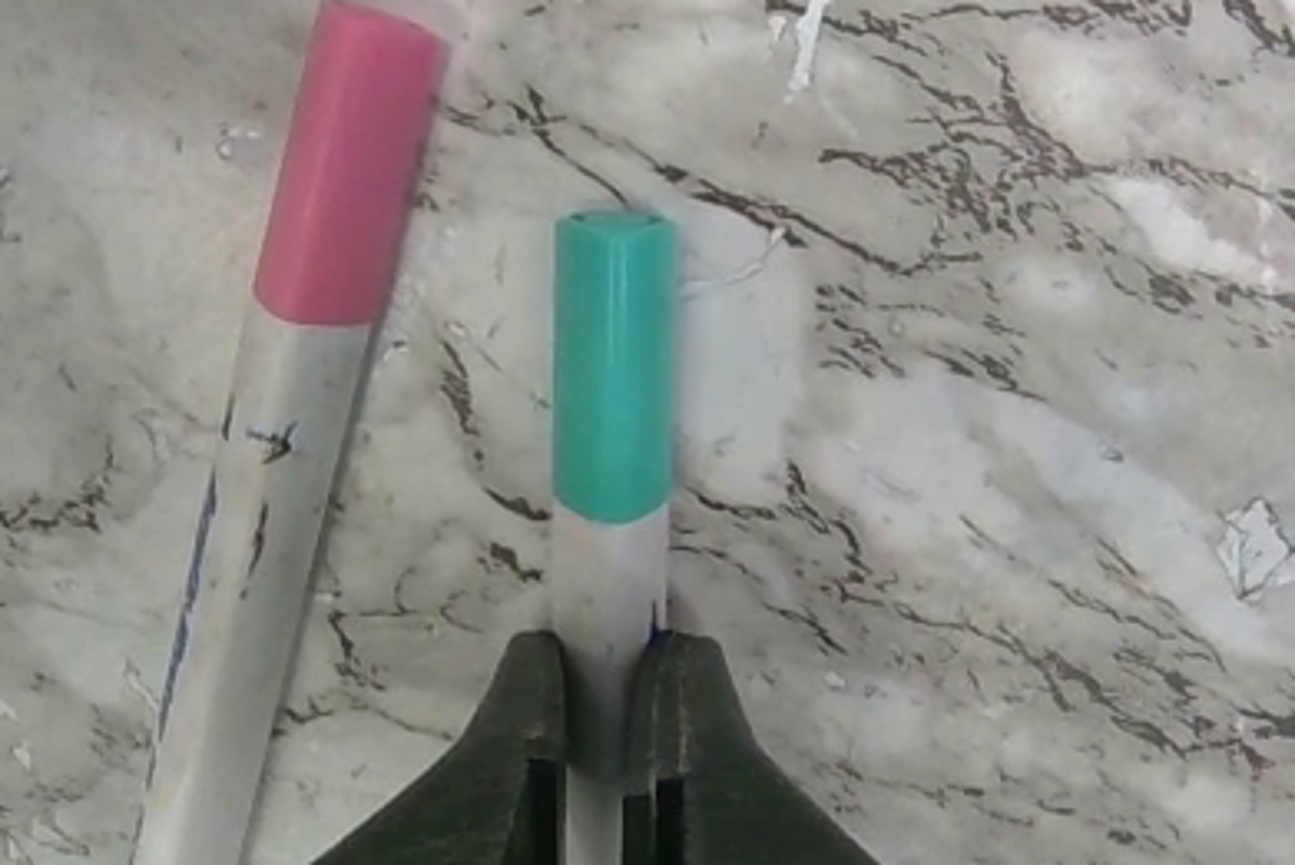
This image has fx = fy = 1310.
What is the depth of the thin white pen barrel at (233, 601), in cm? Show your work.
Actual span ≈ 1.2 cm
Edges: (186, 591), (299, 617)
Apparent span = √((299 - 186)² + (617 - 591)²) = 116 px
Depth = focal length · actual span / apparent span = 1310 · 1.2 / 116 = 13.6 cm
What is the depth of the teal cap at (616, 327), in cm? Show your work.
Actual span ≈ 3.1 cm
Edges: (616, 213), (616, 521)
Apparent span = 521 - 213 = 308 px
Depth = focal length · actual span / apparent span = 1310 · 3.1 / 308 = 13.2 cm
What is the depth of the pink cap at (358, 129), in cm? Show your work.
Actual span ≈ 3.1 cm
Edges: (313, 323), (386, 13)
Apparent span = √((386 - 313)² + (323 - 13)²) = 318 px
Depth = focal length · actual span / apparent span = 1310 · 3.1 / 318 = 12.8 cm
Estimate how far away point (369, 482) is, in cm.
14.7
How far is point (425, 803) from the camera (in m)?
0.10
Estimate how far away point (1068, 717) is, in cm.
15.3
